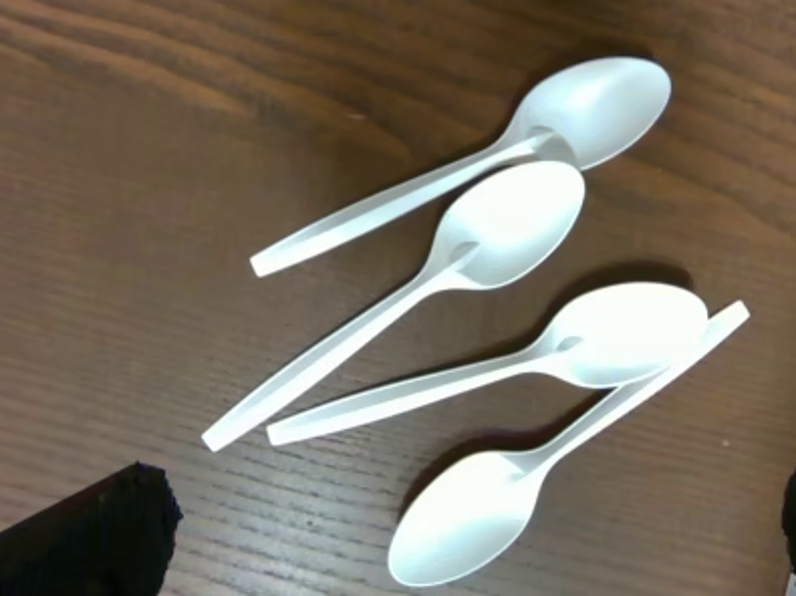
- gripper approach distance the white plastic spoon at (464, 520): 10.5 centimetres
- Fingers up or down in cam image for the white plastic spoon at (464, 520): down
